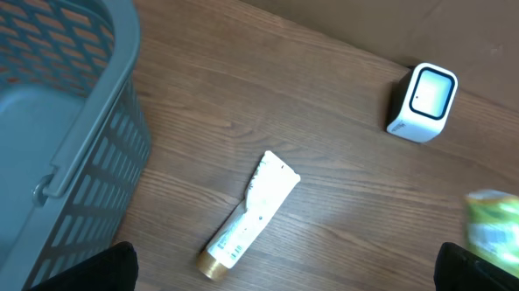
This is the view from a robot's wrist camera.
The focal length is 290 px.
For alignment with the grey basket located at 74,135, is a left correction of the hand required?
yes
Quick one: fingertip distance to the tube located at 275,179 in mm? Tell me briefly.
Something like 369 millimetres.
what's the forward distance to the grey basket from the fingertips along the gripper's axis
Give it in mm. Tell me briefly.
111 millimetres or so.
